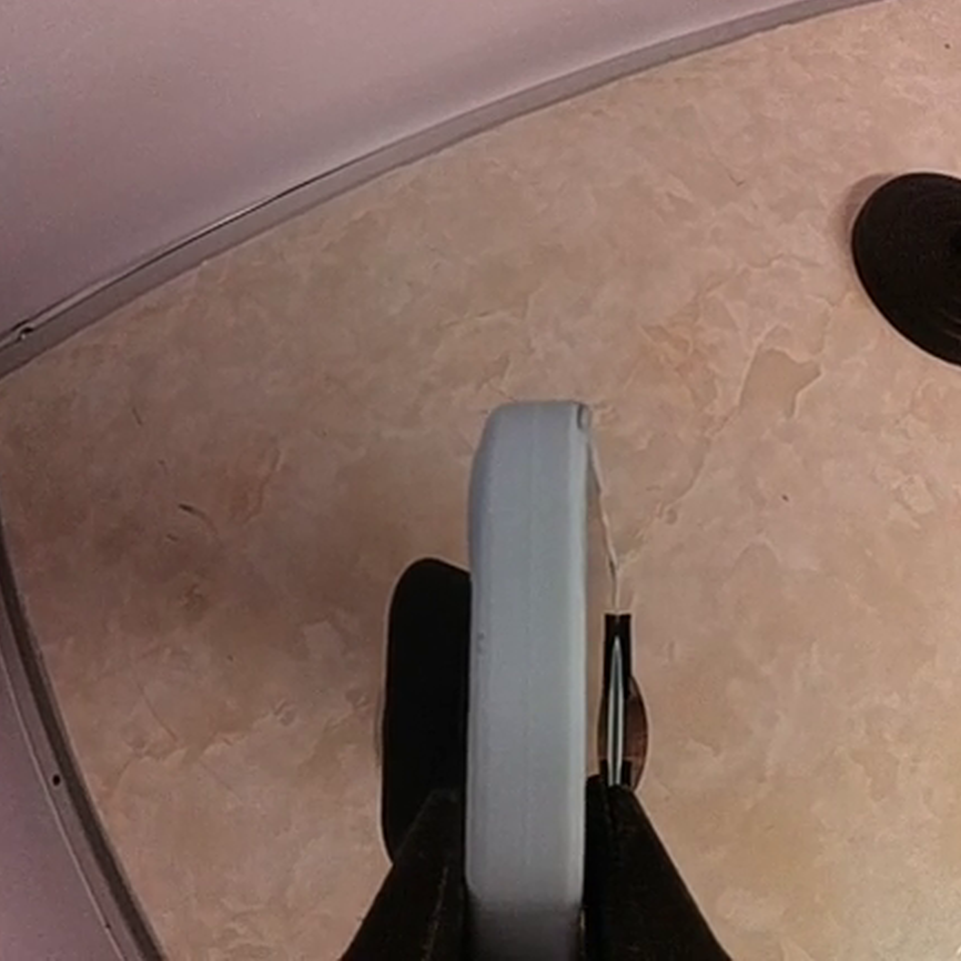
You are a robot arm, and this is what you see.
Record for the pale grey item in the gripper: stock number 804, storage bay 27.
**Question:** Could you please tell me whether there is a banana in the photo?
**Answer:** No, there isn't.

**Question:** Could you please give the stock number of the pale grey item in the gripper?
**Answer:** 804

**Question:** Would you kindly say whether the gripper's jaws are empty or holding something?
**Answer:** Holding something

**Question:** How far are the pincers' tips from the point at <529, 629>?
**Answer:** About 1.4 in

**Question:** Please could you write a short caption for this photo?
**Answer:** Gripper holding a pale object above a mottled tan surface

